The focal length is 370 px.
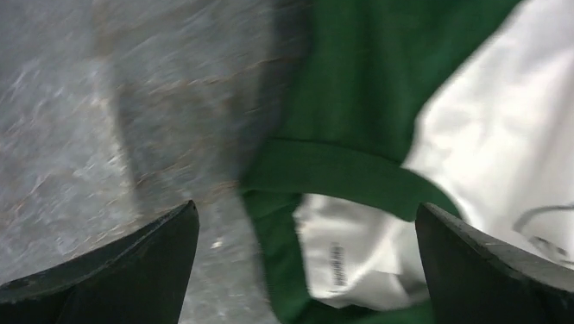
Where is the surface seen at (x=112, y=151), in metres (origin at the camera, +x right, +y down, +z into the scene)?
(-0.081, -0.005, 0.179)

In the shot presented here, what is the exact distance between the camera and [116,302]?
8.7 cm

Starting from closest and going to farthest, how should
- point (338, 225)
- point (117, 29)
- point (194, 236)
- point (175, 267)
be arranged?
point (175, 267)
point (194, 236)
point (117, 29)
point (338, 225)

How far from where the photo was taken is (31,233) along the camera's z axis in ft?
0.587

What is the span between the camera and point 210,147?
0.190 m

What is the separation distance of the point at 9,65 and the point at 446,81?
20.2 cm

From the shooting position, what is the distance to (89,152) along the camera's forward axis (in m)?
0.177

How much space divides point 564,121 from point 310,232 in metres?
0.185

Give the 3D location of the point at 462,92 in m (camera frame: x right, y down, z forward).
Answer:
(0.094, -0.037, 0.195)

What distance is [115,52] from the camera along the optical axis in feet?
0.555

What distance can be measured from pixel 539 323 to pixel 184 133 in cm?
16.0

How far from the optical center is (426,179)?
18.1 centimetres

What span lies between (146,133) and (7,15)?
0.068 meters

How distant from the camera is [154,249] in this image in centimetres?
10.8

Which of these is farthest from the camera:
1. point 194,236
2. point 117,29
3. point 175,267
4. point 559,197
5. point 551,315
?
point 559,197

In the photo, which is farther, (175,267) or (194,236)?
(194,236)

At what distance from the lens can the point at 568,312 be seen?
58mm

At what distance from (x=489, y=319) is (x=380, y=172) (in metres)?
0.100

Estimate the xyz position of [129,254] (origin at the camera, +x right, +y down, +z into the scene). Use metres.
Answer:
(-0.040, 0.023, 0.096)

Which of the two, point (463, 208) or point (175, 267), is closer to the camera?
point (175, 267)

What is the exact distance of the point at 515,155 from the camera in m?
0.232

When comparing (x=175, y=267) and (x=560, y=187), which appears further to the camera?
(x=560, y=187)

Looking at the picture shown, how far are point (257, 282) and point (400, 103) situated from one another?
0.415 ft
